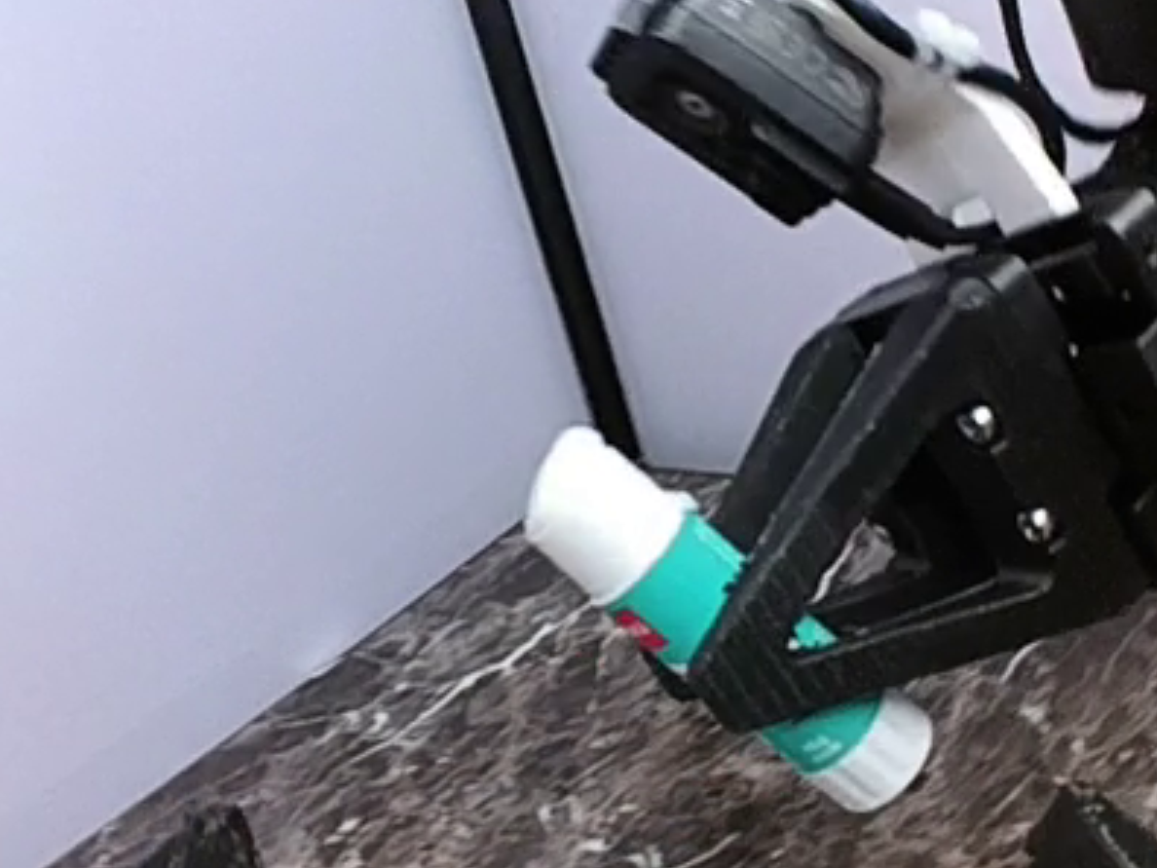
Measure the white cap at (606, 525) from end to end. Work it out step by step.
Physical size: about 2.4 cm
Edges: (537, 475), (656, 561)
Size in pixels = sqrt((656 - 537)^2 + (561 - 475)^2) = 147 px
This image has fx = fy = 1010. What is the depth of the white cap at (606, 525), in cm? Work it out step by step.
Distance from the camera = focal length * physical size / size in pixels = 1010 * 2.4 / 147 = 16.5 cm
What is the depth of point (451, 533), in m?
0.875
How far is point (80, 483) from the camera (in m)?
0.624
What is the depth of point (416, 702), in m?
0.655
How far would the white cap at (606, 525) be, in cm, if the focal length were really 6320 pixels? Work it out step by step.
Distance from the camera = focal length * physical size / size in pixels = 6320 * 2.4 / 147 = 103.2 cm
